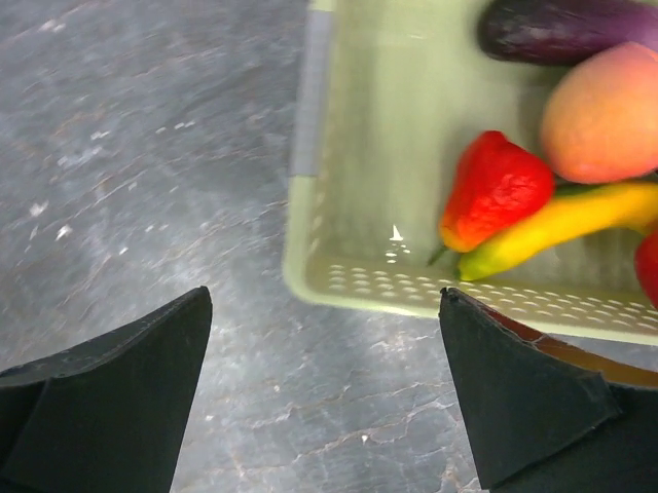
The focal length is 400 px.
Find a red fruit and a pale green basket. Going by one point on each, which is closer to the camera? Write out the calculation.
Red fruit: at (504, 184), depth ≈ 22.7 cm
Pale green basket: at (398, 89), depth ≈ 27.5 cm
Comparison: 22.7 < 27.5
Closer: red fruit
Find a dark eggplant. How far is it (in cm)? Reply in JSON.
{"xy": [531, 31], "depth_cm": 23.5}
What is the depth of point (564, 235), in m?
0.251
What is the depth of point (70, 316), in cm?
30.3
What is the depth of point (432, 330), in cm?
30.0
